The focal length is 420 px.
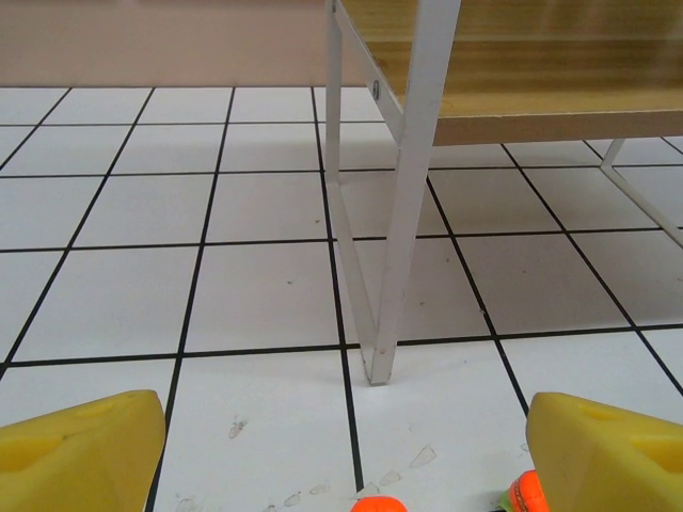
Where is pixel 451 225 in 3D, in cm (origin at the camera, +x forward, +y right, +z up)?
(35.5, 9.5, 2.8)

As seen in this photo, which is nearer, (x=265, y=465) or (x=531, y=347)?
(x=265, y=465)

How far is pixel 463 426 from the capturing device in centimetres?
23.0

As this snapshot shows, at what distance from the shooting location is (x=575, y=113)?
14.8 cm

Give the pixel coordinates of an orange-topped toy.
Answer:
(374,504)

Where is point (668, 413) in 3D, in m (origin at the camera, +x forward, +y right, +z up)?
(0.240, 0.189, -0.089)

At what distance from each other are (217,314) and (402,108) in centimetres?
19.0

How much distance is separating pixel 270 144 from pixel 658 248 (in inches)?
14.39

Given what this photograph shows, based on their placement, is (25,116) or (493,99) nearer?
(493,99)

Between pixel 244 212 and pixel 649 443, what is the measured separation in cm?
32.3

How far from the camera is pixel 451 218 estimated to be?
362 millimetres

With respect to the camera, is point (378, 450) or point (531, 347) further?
point (531, 347)

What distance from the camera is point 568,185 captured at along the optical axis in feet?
1.334

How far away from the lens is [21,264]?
304 mm

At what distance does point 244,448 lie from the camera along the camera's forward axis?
217 mm

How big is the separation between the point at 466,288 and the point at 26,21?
21.72 inches

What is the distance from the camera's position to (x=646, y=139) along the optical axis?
1.583ft

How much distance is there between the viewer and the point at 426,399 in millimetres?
241
